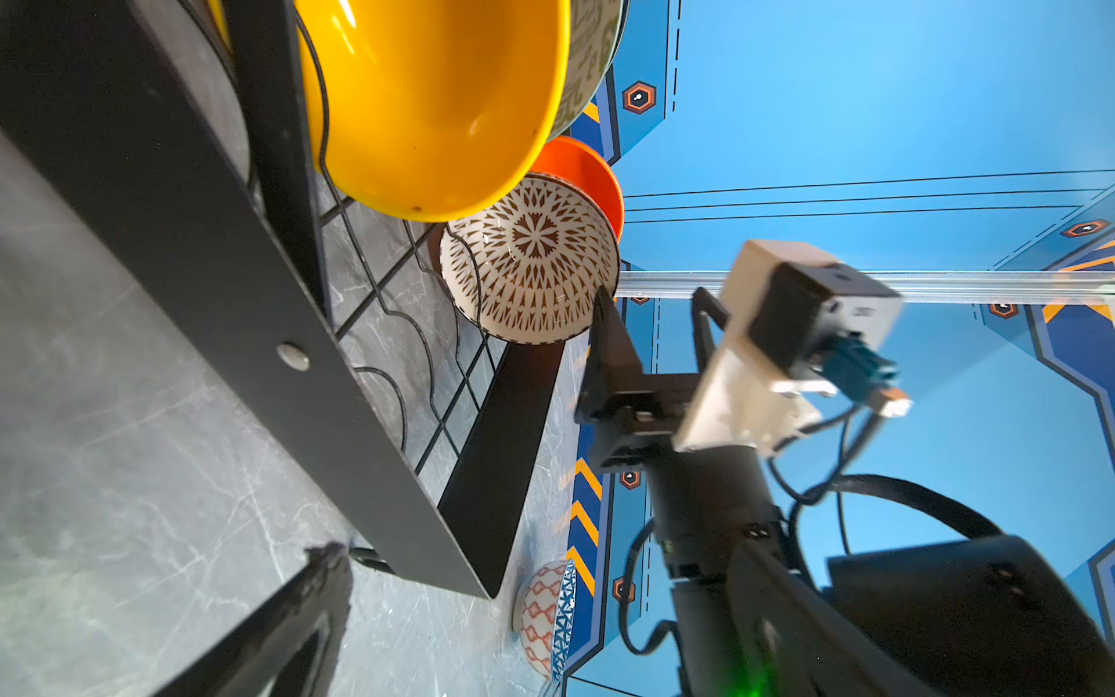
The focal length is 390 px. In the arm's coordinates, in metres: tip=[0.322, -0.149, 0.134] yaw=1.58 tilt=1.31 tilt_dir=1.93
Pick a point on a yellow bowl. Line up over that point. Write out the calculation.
Yellow bowl: at (443, 74)
Going straight down, the gripper lands at: (176, 498)
Offset right in the image ~ 0.056 m
Offset up in the image ~ 0.135 m
Image right, in the arm's axes = (cos(yaw), sin(yaw)) = (cos(1.58), sin(1.58)) = (-0.009, 1.000)
Image up, in the arm's axes = (-sin(yaw), cos(yaw)) = (-1.000, -0.009)
Move = offset right * image right + offset up * image up = 0.056 * (-0.009, 1.000) + 0.135 * (-1.000, -0.009) = (-0.136, 0.055) m
Target = tip + move = (0.322, -0.149) + (-0.136, 0.055) = (0.186, -0.094) m
Distance to move = sqrt((-0.136)**2 + 0.055**2) = 0.147 m
Lined up before moving (within 0.02 m)? 0.147 >= 0.02, so no
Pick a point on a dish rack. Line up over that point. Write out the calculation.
Dish rack: at (106, 124)
Going straight down, the gripper lands at: (176, 498)
Offset right in the image ~ -0.033 m
Offset up in the image ~ 0.090 m
Image right, in the arm's axes = (cos(yaw), sin(yaw)) = (cos(1.58), sin(1.58)) = (-0.009, 1.000)
Image up, in the arm's axes = (-sin(yaw), cos(yaw)) = (-1.000, -0.009)
Move = offset right * image right + offset up * image up = -0.033 * (-0.009, 1.000) + 0.090 * (-1.000, -0.009) = (-0.090, -0.034) m
Target = tip + move = (0.322, -0.149) + (-0.090, -0.034) = (0.232, -0.183) m
Distance to move = sqrt((-0.090)**2 + (-0.034)**2) = 0.096 m
Lined up before moving (within 0.02 m)? 0.096 >= 0.02, so no
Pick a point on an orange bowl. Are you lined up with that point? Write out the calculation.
Orange bowl: at (571, 161)
Going straight down, the gripper lands at: (176, 498)
Offset right in the image ~ 0.209 m
Offset up in the image ~ 0.148 m
Image right, in the arm's axes = (cos(yaw), sin(yaw)) = (cos(1.58), sin(1.58)) = (-0.009, 1.000)
Image up, in the arm's axes = (-sin(yaw), cos(yaw)) = (-1.000, -0.009)
Move = offset right * image right + offset up * image up = 0.209 * (-0.009, 1.000) + 0.148 * (-1.000, -0.009) = (-0.150, 0.208) m
Target = tip + move = (0.322, -0.149) + (-0.150, 0.208) = (0.172, 0.059) m
Distance to move = sqrt((-0.150)**2 + 0.208**2) = 0.256 m
Lined up (within 0.02 m)? 0.256 >= 0.02, so no
